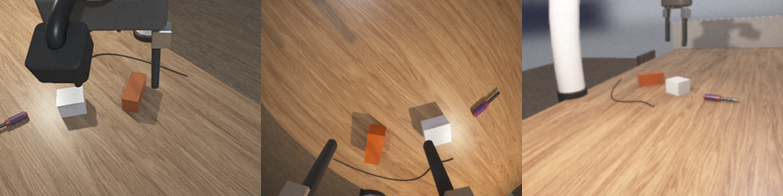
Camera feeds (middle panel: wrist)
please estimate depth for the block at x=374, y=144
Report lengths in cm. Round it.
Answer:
Around 27 centimetres.
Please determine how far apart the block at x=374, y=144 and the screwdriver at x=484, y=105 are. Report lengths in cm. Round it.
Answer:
Around 25 centimetres.
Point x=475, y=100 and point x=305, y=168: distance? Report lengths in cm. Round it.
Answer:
Around 192 centimetres.
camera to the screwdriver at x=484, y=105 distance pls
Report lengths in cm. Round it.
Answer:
Around 27 centimetres.
